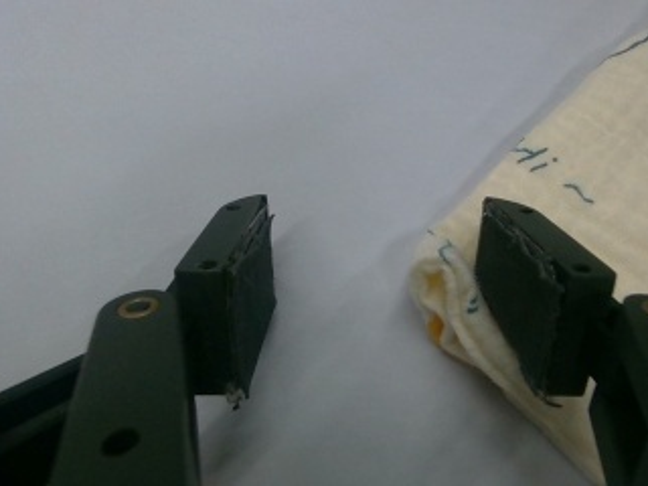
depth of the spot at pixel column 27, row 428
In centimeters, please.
about 6.4 centimeters
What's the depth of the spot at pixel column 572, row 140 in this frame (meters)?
about 0.120 meters
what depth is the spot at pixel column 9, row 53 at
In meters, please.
about 0.148 meters
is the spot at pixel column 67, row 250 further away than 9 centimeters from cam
yes
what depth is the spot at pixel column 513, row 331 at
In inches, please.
about 3.3 inches
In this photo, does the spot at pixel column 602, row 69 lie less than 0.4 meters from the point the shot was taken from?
yes
